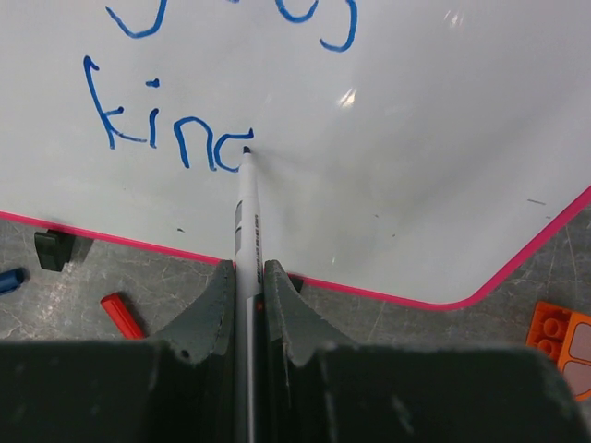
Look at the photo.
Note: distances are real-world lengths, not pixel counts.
Measure the spot at (435, 17) to the spot at (452, 48), straight line.

14 millimetres

Compare the depth of the spot at (452, 48) and the spot at (164, 334). Which is farther?
(A) the spot at (452, 48)
(B) the spot at (164, 334)

A

Need depth of the spot at (517, 288) from the camera.
(A) 316 millimetres
(B) 659 millimetres

A

Which is closer to the camera if you compare the spot at (435, 17) and the spot at (411, 137)?
(A) the spot at (411, 137)
(B) the spot at (435, 17)

B

Give an estimate of the distance between the spot at (517, 288) and the spot at (279, 205).
(A) 437 millimetres
(B) 213 millimetres

B

Compute the depth of the spot at (279, 205) in camera coordinates.
(A) 210 millimetres
(B) 105 millimetres

A

Depth estimate for the spot at (15, 205), please.
(A) 124 millimetres
(B) 69 millimetres
(C) 224 millimetres

C

How far is the spot at (411, 137) located from the spot at (15, 205)?
(A) 225 millimetres
(B) 97 millimetres
(C) 147 millimetres

A

